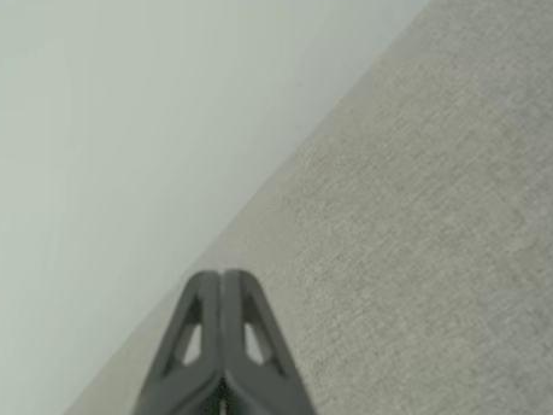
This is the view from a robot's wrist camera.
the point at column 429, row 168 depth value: 285 mm
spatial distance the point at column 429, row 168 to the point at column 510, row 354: 110 mm
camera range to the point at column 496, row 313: 210 mm
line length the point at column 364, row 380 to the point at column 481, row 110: 133 mm
